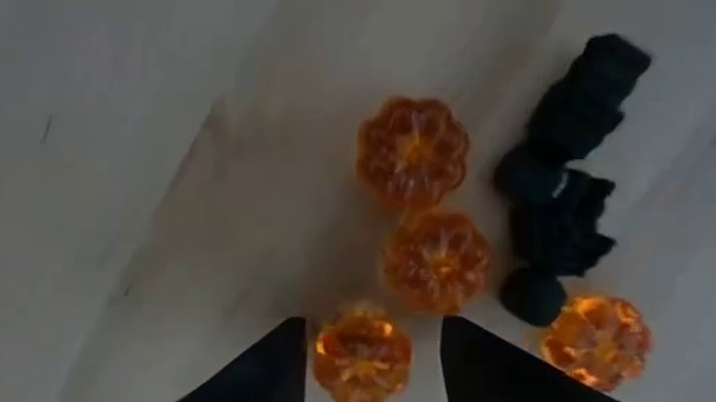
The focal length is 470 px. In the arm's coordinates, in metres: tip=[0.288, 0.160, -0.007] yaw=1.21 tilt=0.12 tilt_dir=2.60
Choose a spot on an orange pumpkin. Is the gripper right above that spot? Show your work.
Orange pumpkin: at (360, 357)
Where the gripper would land: (373, 335)
Error right in the image ≈ -0.005 m
Error up in the image ≈ -0.002 m
Image right, in the arm's axes = (cos(yaw), sin(yaw)) = (cos(1.21), sin(1.21)) = (0.353, 0.936)
Image up, in the arm's axes = (-sin(yaw), cos(yaw)) = (-0.936, 0.353)
Move = error right · image right + error up · image up = -0.005 · (0.353, 0.936) + (-0.002) · (-0.936, 0.353) = (0.000, -0.005) m
Target = tip + move = (0.288, 0.160) + (0.000, -0.005) = (0.288, 0.155) m
Distance to move = √(0.000² + (-0.005)²) = 0.005 m
Lined up (within 0.02 m)? 0.005 < 0.02, so yes
